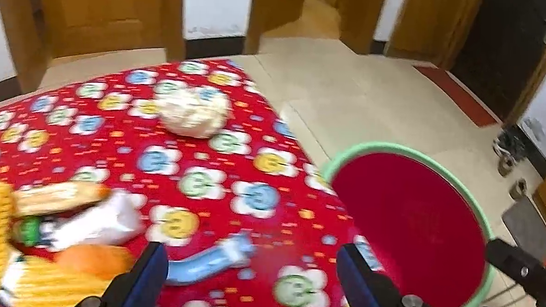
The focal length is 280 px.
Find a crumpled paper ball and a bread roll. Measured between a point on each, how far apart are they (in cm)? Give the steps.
Crumpled paper ball: at (192, 114), depth ≈ 25.5 cm
Bread roll: at (60, 195), depth ≈ 17.9 cm
Gap across the image ≈ 11.4 cm
Depth gap = 25.5 - 17.9 = 7.6 cm
Total distance = √(gap across the image² + depth gap²) = √(11.4² + 7.6²) = 13.7 cm
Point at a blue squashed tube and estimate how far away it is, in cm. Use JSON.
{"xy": [208, 266], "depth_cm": 18.8}
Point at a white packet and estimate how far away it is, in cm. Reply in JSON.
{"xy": [97, 225], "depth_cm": 17.7}
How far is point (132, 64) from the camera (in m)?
1.391
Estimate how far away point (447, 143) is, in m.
1.308
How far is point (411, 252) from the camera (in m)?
0.410
